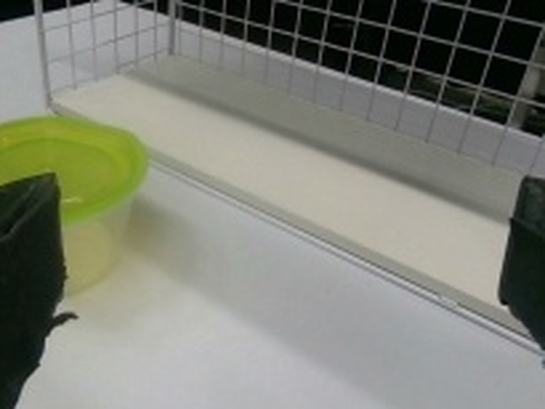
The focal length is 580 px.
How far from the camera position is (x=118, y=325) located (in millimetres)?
288

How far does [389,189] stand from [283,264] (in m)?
0.10

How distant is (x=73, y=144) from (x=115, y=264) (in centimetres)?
7.8

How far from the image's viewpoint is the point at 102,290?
12.06 inches

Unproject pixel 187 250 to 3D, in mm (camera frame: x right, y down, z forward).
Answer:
(-51, 27, 343)

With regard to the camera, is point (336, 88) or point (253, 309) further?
point (336, 88)

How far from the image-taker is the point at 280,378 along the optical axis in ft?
0.90

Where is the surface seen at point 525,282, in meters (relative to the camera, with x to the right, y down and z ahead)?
(0.039, 0.012, 0.094)

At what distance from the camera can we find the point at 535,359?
1.004 feet

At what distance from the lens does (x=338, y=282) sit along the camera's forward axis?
0.34 m

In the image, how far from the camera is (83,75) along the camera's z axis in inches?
20.80

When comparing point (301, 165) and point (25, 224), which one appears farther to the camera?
point (301, 165)

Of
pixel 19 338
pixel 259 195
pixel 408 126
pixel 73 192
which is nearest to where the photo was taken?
pixel 19 338

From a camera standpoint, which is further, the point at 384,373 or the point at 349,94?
the point at 349,94

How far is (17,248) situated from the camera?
0.255ft

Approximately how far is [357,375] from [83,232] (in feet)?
0.49

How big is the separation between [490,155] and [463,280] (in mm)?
168

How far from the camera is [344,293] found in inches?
12.98

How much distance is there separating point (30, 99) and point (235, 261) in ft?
0.87

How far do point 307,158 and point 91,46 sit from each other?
1.001 feet

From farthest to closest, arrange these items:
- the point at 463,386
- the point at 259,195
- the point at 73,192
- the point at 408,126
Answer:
the point at 408,126 → the point at 259,195 → the point at 73,192 → the point at 463,386

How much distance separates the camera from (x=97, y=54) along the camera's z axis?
1.889 feet

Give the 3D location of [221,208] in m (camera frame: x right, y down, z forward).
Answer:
(-0.034, 0.002, 0.383)
